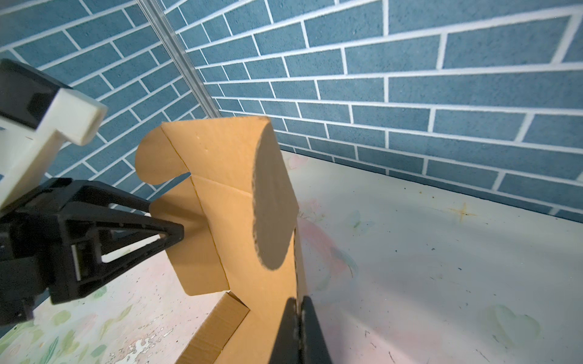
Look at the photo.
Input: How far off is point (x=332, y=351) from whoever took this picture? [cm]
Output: It's 24.5 cm away.
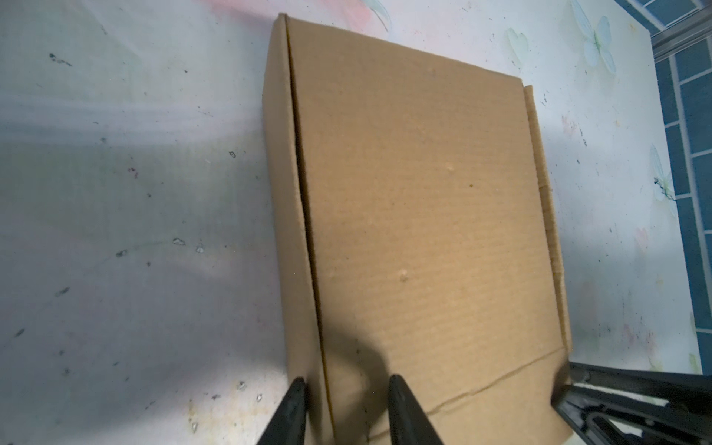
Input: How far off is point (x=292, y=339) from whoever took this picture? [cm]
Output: It's 11.5 cm away.
